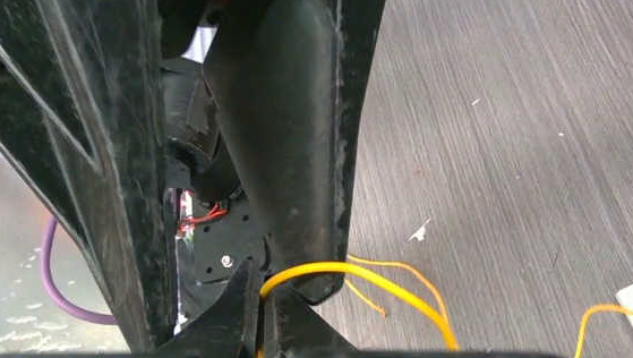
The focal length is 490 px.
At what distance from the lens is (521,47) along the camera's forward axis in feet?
1.407

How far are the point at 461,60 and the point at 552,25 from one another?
0.241ft

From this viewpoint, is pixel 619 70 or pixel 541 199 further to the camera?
pixel 619 70

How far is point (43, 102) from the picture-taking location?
0.289 feet

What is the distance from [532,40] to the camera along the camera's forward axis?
428 millimetres

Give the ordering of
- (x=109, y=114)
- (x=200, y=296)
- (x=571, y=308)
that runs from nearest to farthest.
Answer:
(x=109, y=114) < (x=571, y=308) < (x=200, y=296)

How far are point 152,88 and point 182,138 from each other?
26.9cm

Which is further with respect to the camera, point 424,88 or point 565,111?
point 424,88

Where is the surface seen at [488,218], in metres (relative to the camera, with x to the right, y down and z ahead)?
(0.126, 0.030, 0.375)

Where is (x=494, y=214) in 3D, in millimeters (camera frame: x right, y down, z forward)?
(130, 27, 375)

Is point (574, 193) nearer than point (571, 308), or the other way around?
point (571, 308)

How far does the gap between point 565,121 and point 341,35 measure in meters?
0.342

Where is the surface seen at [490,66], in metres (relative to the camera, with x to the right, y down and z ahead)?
(0.144, -0.093, 0.430)

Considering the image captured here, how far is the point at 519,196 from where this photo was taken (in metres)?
0.375

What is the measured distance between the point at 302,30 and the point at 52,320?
480mm

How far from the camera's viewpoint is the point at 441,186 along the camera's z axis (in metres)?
0.398

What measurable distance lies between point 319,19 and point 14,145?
0.070m

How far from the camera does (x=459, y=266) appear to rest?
36.6cm

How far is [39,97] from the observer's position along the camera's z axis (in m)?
0.088

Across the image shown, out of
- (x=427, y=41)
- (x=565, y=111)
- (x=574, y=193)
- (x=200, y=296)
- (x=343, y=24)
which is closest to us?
(x=343, y=24)

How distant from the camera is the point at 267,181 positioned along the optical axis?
0.119 metres

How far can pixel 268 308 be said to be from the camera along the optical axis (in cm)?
10.2

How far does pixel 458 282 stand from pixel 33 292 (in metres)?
0.425
